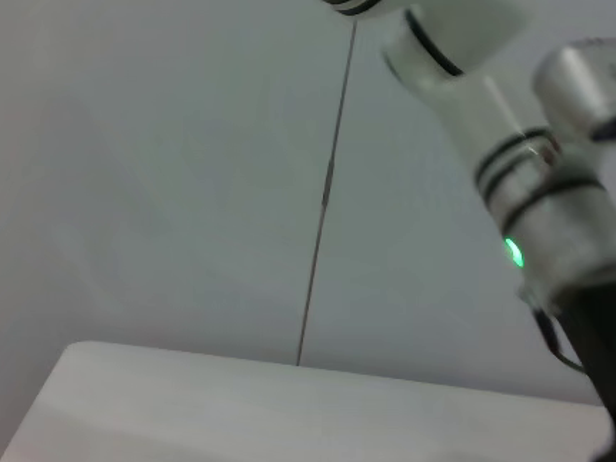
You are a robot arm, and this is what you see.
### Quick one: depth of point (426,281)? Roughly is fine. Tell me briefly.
About 0.83 m.

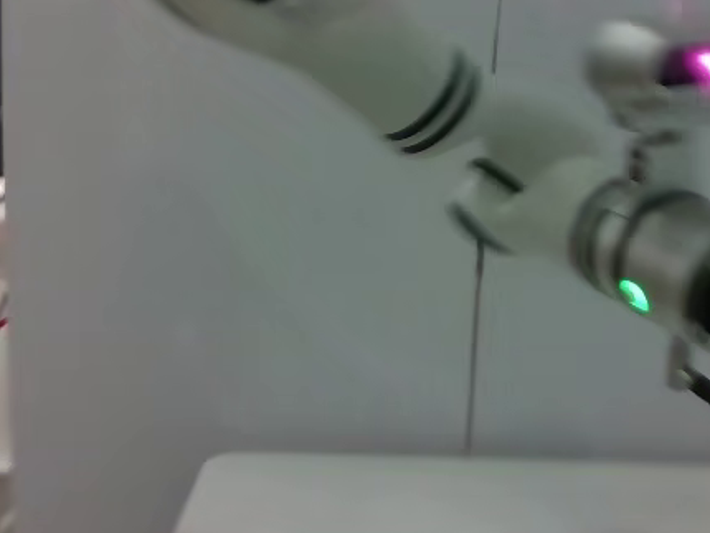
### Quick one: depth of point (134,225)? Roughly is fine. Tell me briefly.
About 0.79 m.

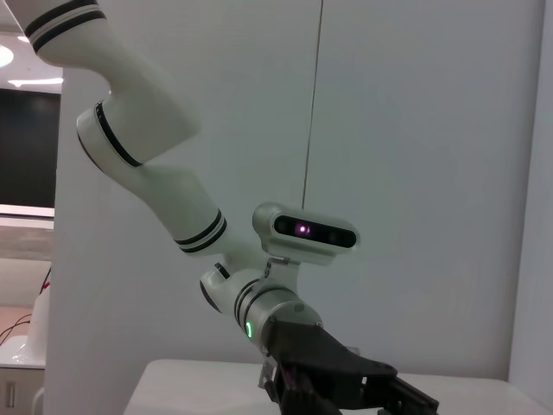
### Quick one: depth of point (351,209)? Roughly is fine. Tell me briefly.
About 0.82 m.

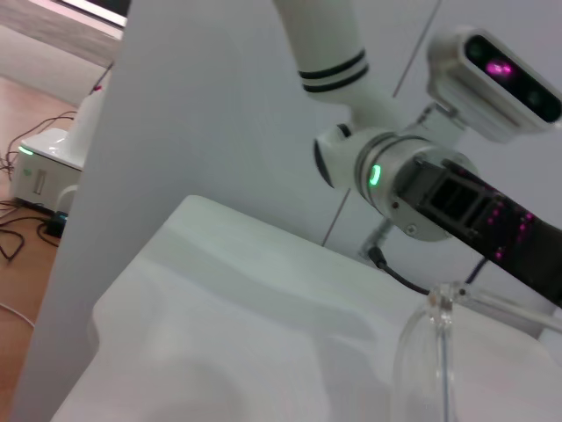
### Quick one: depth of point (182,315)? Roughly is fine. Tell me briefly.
About 0.47 m.

